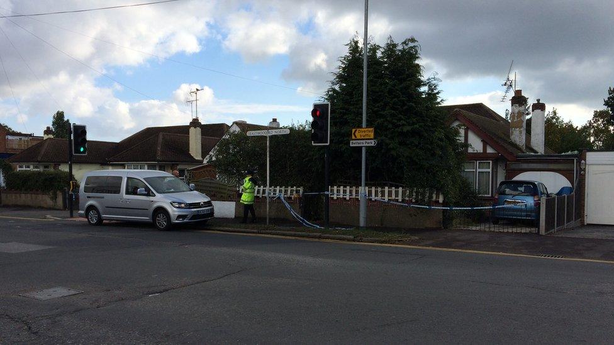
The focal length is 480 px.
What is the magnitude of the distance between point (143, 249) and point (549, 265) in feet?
27.3

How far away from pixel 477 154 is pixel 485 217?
17.5 feet

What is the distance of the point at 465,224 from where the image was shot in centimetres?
1565

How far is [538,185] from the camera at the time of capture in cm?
1608

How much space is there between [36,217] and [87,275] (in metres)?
14.3

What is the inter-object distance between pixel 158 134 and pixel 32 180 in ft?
57.9

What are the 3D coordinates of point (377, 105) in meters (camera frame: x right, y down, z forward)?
(2.18, -2.07, 14.86)

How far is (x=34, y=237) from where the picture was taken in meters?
13.0

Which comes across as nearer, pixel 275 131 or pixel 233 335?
pixel 233 335

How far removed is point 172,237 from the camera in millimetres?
12859

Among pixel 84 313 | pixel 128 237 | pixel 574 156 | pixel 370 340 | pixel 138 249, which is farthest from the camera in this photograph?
pixel 574 156

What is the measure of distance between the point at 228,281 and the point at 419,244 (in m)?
5.47

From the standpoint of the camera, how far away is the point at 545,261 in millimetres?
9211

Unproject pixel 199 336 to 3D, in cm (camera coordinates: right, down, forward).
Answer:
(-111, 170, 498)

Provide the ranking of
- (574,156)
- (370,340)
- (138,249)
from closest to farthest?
(370,340), (138,249), (574,156)

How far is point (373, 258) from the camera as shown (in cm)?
948

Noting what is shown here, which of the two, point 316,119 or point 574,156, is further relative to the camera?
point 574,156

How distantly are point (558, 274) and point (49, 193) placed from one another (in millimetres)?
25423

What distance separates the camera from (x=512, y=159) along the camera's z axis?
2153cm

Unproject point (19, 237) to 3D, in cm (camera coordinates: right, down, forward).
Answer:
(-778, 175, 1304)

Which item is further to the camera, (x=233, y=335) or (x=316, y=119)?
(x=316, y=119)

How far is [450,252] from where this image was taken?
404 inches

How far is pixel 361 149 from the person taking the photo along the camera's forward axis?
15.3 meters
